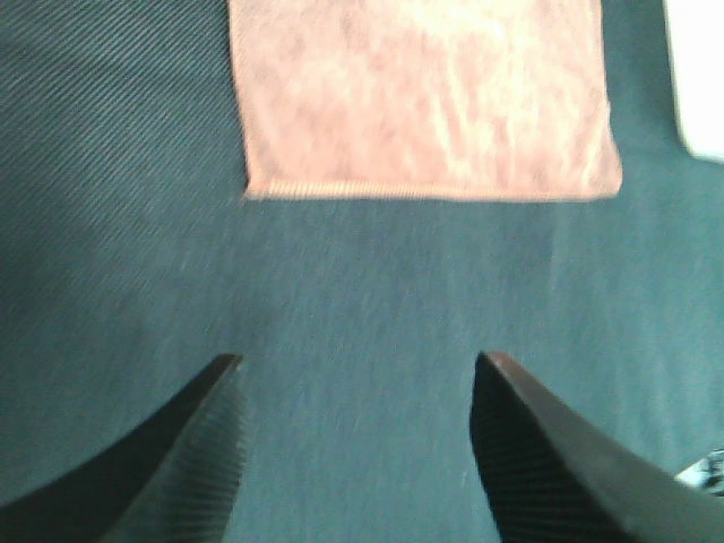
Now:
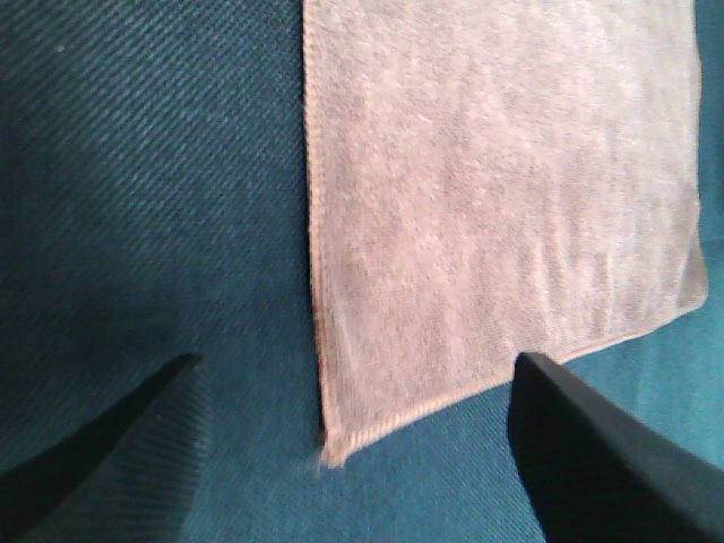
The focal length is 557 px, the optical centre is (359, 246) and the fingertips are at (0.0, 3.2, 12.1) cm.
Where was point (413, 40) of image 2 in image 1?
out of view
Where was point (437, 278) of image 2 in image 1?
[340, 94]
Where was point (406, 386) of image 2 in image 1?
[316, 163]
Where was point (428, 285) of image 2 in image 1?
[332, 97]
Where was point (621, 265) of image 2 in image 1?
[523, 134]
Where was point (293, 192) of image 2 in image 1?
[218, 5]
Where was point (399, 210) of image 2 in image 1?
[304, 37]
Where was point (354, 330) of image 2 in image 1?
[269, 113]
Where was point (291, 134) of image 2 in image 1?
out of view
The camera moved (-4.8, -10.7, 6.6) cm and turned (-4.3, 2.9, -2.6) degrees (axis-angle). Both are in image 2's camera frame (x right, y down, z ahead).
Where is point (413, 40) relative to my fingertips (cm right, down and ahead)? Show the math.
Same point in image 1: out of view, so can't triangulate
Estimated depth ≈ 19.3 cm
Right of the camera = (x - centre x) × depth / focal length = (413 - 359) × 19.3 / 557 = 1.9 cm
Down from the camera = (y - centre y) × depth / focal length = (40 - 246) × 19.3 / 557 = -7.1 cm
From the fingertips = (right, down, depth) - fingertips = (1.9, -7.1, 19.3) - (0.0, 3.2, 12.1) = (1.9, -10.3, 7.2) cm
Is that point where the fingertips would close? no
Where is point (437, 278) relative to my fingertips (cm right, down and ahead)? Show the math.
Same point in image 1: (340, 94)
Lens distortion: small
Without the rotation = (340, 94) rotated by (4.3, -2.9, 2.6) degrees = (319, 46)
Disparity in y = 46 - 278 = -232 px
Pixels from centre = 46 - 246 = -200 px
Depth = (focal length × move down - pixels from centre × move ahead) / disparity = (557 × (-10.7) - (-200) × 6.6) / (-232) = (-5959.9 - (-1320)) / (-232) = -4639.9 / (-232) = 20.0 cm
Right of the camera = (x - centre x) × depth / focal length = (437 - 359) × 20.0 / 557 = 2.8 cm
Down from the camera = (y - centre y) × depth / focal length = (278 - 246) × 20.0 / 557 = 1.1 cm
From the fingertips = (right, down, depth) - fingertips = (2.8, 1.1, 20.0) - (0.0, 3.2, 12.1) = (2.8, -2.1, 7.9) cm
Is that point where the fingertips would close? no
